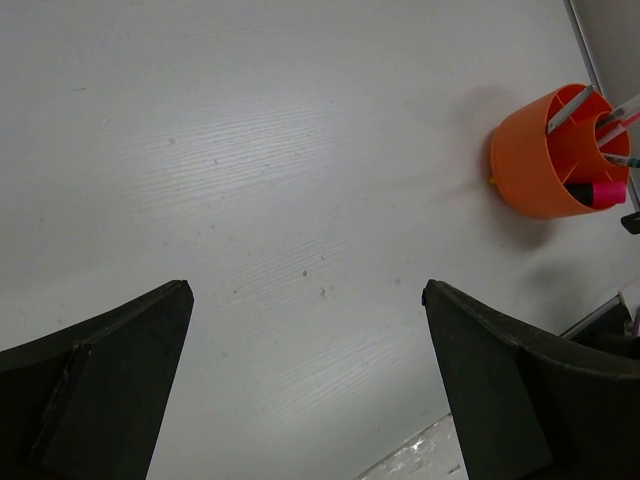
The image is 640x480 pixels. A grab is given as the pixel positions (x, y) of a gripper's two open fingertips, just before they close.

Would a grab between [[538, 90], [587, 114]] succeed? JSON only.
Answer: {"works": true}

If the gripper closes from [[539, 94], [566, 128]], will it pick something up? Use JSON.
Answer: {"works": true}

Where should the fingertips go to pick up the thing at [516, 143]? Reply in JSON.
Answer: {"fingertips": [[555, 77], [562, 134]]}

